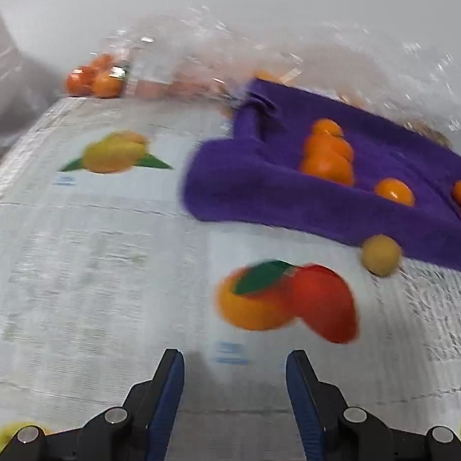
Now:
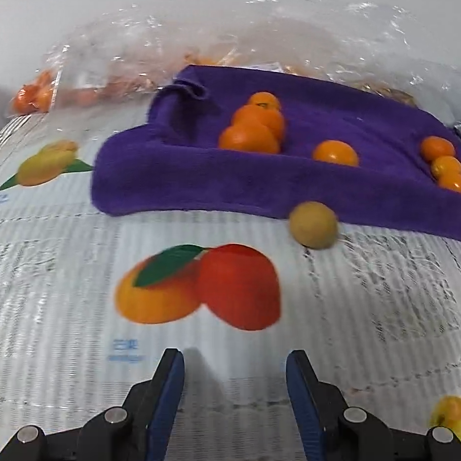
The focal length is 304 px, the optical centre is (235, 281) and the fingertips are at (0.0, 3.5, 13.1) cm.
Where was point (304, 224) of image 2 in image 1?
[379, 255]
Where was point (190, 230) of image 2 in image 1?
[277, 245]
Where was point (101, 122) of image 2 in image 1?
[168, 119]
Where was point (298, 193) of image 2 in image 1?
[372, 226]
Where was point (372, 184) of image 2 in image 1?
[429, 225]
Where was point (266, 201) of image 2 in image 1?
[344, 229]
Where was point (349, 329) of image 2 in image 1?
[405, 349]
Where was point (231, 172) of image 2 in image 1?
[319, 199]
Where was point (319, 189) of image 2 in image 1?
[386, 224]
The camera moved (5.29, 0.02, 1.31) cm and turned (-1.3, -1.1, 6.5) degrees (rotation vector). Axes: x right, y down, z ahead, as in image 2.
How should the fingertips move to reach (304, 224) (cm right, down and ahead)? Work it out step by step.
Same point in image 1: (379, 255)
Lens distortion: too large to triangulate
Estimated depth ≈ 15.9 cm
Right of the camera ≈ 3.8 cm
Down from the camera ≈ -3.0 cm
From the fingertips = (right, down, depth) − fingertips = (3.8, -3.0, 15.9) − (0.0, 3.5, 13.1) = (3.8, -6.5, 2.8) cm
Would the fingertips close on that exact spot? no
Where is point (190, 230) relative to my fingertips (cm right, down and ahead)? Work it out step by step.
Same point in image 1: (277, 245)
Lens distortion: small
Without the rotation = (277, 245) rotated by (1.3, 1.1, -6.5) degrees = (278, 233)
Parallax in x = 278 − 190 = 88 px
Pixels from centre = 278 − 235 = 43 px
Depth = (focal length × move right − pixels from centre × move ahead) / parallax = (304 × 5.29 − 43 × 1.31) / 88 = (1608.16 − 56.33) / 88 = 1551.83 / 88 = 17.6 cm
Right of the camera = (x − centre x) × depth / focal length = (190 − 235) × 17.6 / 304 = -2.6 cm
Down from the camera = (y − centre y) × depth / focal length = (230 − 281) × 17.6 / 304 = -3.0 cm
From the fingertips = (right, down, depth) − fingertips = (-2.6, -3.0, 17.6) − (0.0, 3.5, 13.1) = (-2.6, -6.5, 4.5) cm
Would the fingertips close on that exact spot? no
